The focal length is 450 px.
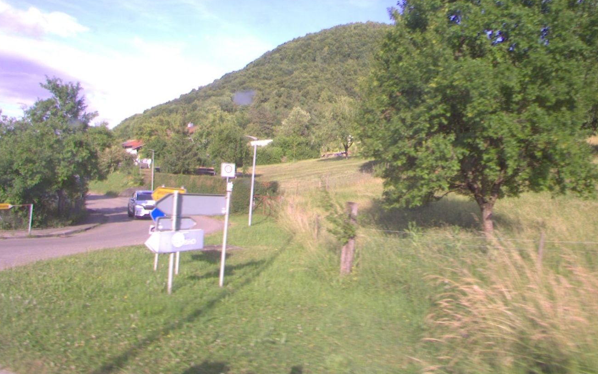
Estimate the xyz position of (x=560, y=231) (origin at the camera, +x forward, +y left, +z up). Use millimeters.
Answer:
(11054, -6855, -1129)

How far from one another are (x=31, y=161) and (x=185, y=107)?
1104 inches

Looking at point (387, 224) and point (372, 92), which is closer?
point (372, 92)

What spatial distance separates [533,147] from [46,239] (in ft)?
52.1

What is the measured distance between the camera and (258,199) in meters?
29.5

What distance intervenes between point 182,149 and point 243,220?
77.8ft

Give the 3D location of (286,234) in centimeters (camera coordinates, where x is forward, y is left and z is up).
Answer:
(1640, 42, -167)

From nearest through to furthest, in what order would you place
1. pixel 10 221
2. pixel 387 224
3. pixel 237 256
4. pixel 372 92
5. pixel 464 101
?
1. pixel 464 101
2. pixel 237 256
3. pixel 372 92
4. pixel 387 224
5. pixel 10 221

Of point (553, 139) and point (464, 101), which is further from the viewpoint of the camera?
point (464, 101)

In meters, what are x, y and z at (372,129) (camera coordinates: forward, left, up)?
(12.02, -1.99, 1.50)

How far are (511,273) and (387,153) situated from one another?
14.8 ft

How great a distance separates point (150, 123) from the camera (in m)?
63.5

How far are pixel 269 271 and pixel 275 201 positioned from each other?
1825cm

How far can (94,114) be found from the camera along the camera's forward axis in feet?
77.3

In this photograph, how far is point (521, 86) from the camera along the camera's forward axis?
8.90 metres

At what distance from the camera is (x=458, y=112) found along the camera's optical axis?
9745mm

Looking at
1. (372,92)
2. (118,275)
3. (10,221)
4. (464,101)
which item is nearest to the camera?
(118,275)

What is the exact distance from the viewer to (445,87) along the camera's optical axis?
9339mm

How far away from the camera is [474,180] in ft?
36.8

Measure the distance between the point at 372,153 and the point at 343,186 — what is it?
23.1 m

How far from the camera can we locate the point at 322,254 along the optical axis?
1004 centimetres

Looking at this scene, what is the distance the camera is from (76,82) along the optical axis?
2256 centimetres
